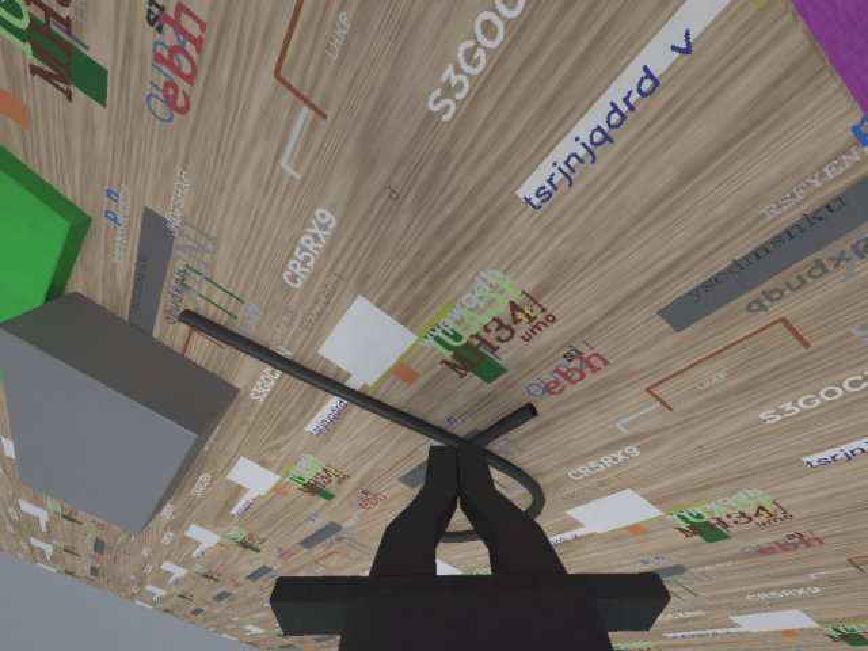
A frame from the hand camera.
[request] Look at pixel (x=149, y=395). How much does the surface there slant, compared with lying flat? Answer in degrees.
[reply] 90°
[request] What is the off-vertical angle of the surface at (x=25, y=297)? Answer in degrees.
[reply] 90°
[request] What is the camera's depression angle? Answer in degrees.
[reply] 55°
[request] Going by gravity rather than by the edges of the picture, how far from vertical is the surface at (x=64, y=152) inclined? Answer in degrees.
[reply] 90°
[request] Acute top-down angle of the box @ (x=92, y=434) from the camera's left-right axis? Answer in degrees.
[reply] 51°
